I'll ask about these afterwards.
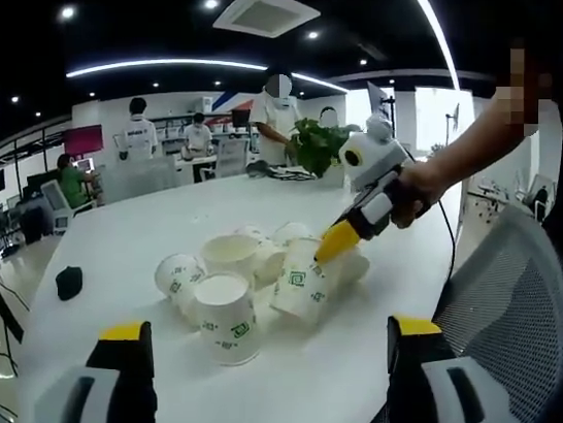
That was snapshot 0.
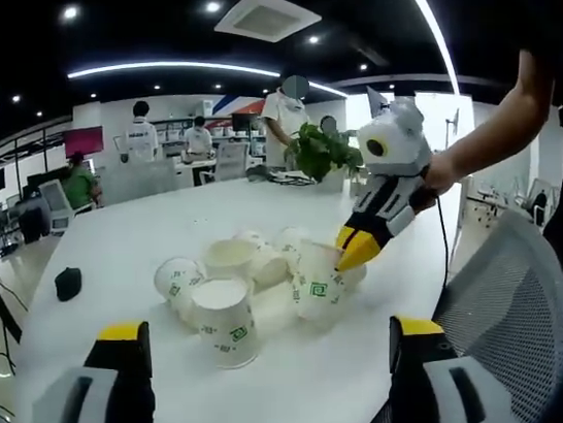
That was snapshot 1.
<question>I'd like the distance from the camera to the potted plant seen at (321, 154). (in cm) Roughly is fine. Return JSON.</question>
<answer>{"estimate_cm": 85}</answer>
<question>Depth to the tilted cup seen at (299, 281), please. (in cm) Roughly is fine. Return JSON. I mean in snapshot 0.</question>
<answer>{"estimate_cm": 22}</answer>
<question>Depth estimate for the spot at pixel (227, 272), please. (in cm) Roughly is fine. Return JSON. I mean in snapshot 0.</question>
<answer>{"estimate_cm": 22}</answer>
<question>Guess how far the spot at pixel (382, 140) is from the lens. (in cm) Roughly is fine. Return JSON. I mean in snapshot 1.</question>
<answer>{"estimate_cm": 21}</answer>
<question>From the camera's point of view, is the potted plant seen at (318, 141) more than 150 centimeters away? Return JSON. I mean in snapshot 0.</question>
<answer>{"estimate": false}</answer>
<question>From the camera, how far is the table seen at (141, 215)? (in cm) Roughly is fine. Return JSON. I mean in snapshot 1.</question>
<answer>{"estimate_cm": 68}</answer>
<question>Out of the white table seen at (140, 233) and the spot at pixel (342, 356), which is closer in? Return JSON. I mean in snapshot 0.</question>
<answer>{"estimate": "spot at pixel (342, 356)"}</answer>
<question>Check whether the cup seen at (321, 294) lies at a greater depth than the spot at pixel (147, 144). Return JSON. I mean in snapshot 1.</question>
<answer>{"estimate": false}</answer>
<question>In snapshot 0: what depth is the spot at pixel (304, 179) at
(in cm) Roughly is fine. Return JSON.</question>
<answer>{"estimate_cm": 114}</answer>
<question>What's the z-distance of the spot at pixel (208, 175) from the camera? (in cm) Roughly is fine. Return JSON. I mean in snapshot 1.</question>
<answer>{"estimate_cm": 258}</answer>
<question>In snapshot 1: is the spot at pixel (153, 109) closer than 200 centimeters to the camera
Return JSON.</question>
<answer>{"estimate": false}</answer>
